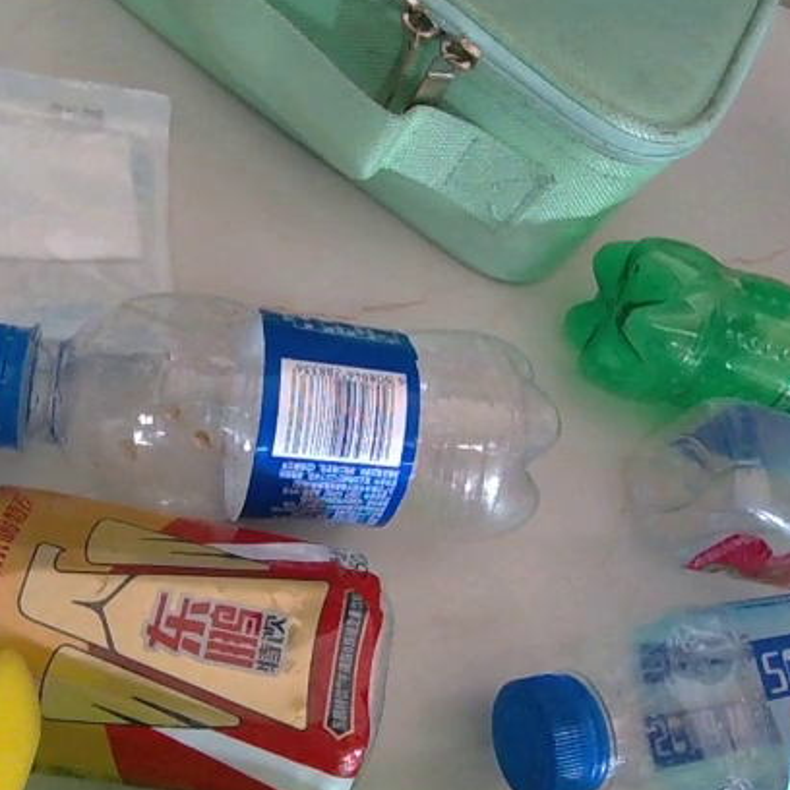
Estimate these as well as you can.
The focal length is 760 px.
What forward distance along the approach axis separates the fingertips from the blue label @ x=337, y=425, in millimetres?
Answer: The approach depth from the fingertips to the blue label @ x=337, y=425 is about 99 millimetres.
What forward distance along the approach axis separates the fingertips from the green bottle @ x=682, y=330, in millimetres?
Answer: The approach depth from the fingertips to the green bottle @ x=682, y=330 is about 182 millimetres.
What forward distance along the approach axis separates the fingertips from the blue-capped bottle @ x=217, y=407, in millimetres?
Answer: The approach depth from the fingertips to the blue-capped bottle @ x=217, y=407 is about 92 millimetres.
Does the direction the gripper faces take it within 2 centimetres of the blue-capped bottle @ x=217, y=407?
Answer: No
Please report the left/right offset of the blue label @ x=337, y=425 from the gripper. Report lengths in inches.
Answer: Relative to the jaws, the side-to-side position of the blue label @ x=337, y=425 is 0.7 inches left.
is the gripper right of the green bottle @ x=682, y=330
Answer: No
